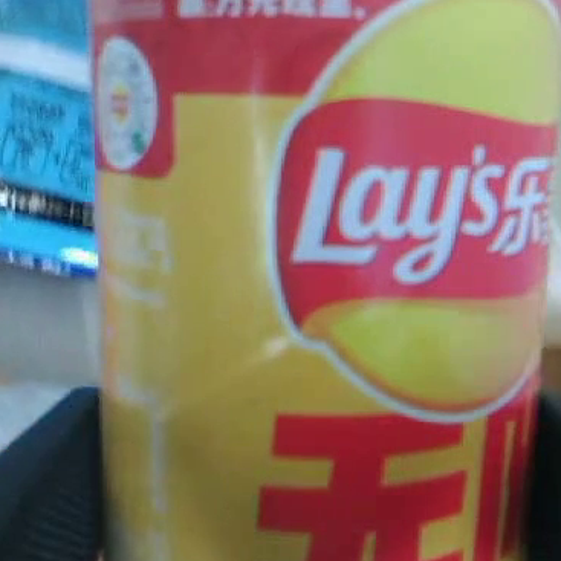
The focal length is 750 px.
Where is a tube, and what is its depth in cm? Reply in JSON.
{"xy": [327, 291], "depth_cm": 7.7}
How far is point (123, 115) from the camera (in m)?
0.083
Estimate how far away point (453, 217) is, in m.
0.079
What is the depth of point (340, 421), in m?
0.079
